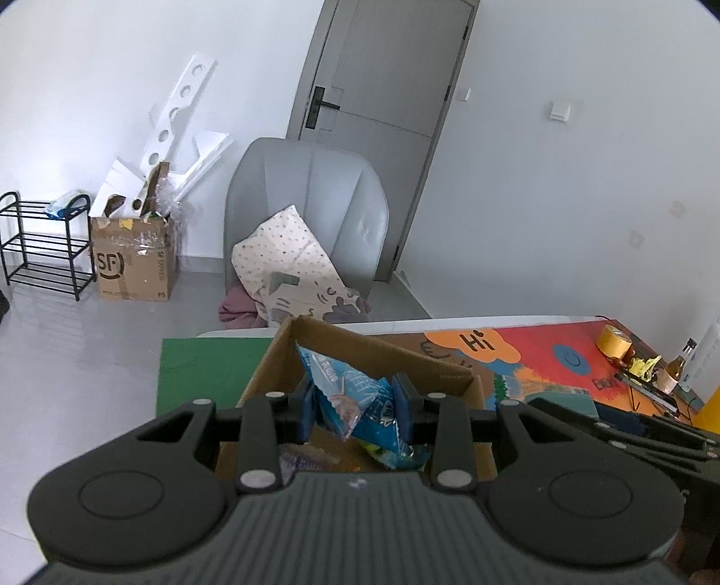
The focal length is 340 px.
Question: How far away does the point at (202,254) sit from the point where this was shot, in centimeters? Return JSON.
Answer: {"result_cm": 169.2}

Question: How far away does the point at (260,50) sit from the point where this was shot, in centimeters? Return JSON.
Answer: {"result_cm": 122.7}

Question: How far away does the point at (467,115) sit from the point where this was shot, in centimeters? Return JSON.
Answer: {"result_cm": 155.3}

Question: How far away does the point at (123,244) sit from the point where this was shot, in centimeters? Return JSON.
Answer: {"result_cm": 121.9}

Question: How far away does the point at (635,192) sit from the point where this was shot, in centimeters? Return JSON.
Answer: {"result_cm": 79.2}

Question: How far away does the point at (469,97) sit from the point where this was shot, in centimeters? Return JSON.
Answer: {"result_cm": 152.7}

